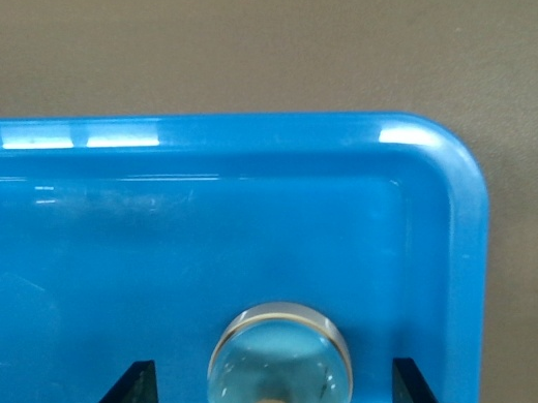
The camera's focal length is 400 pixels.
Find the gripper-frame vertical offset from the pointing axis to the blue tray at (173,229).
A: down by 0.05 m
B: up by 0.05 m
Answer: B
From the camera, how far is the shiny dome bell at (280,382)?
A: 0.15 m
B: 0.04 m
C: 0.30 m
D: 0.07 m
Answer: A
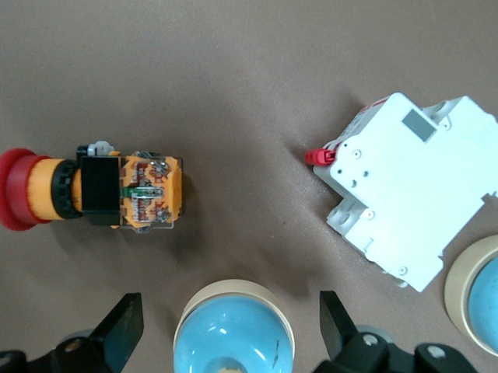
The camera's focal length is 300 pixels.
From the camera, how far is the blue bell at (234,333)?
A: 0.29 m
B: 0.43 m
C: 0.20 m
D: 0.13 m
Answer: D
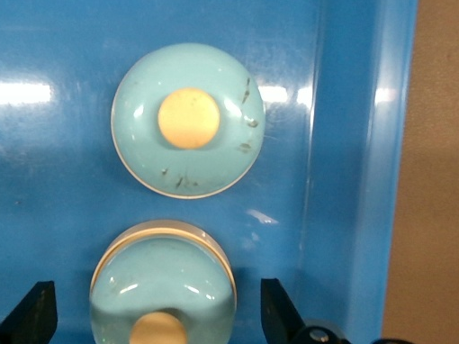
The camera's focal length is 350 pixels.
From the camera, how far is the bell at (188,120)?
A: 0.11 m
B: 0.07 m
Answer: A
